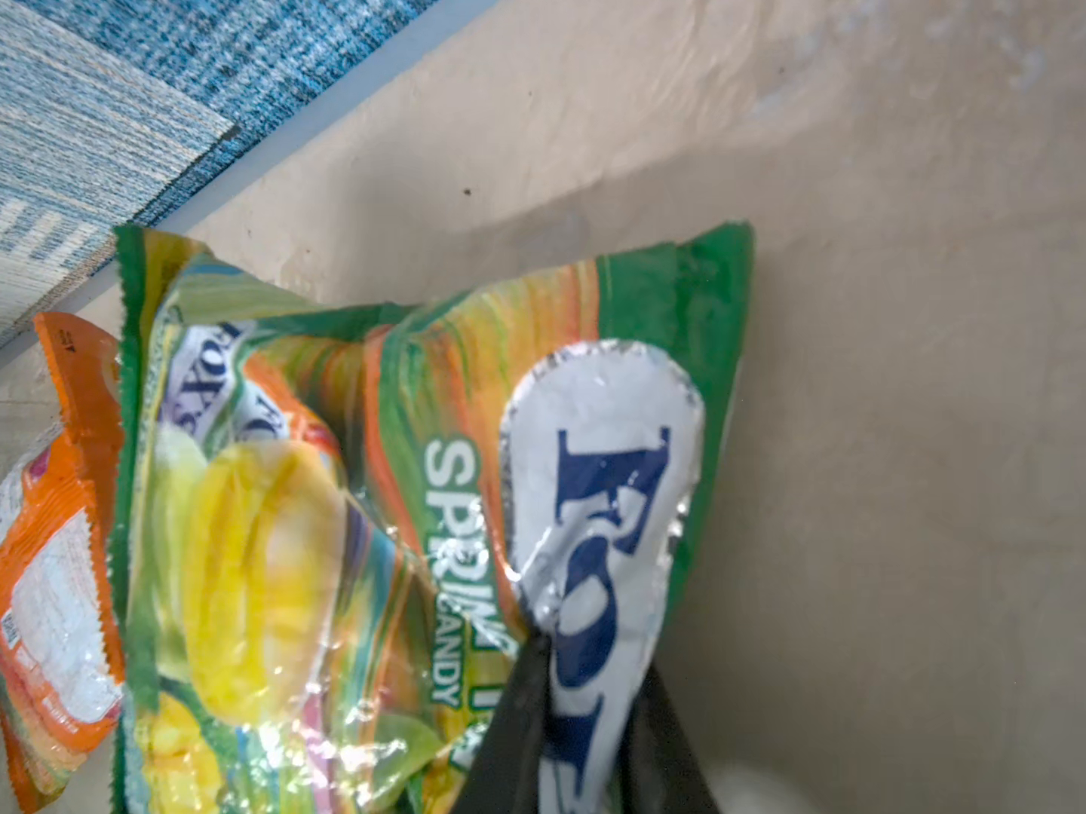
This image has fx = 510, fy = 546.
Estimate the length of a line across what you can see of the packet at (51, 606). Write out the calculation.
Real span ≈ 19.3 cm
Edge pixels: (50, 313), (53, 800)
Apparent span = sqrt((53 - 50)^2 + (800 - 313)^2) = 487 px
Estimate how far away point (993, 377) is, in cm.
7.9
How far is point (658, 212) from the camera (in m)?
0.11
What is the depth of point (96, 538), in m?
0.17
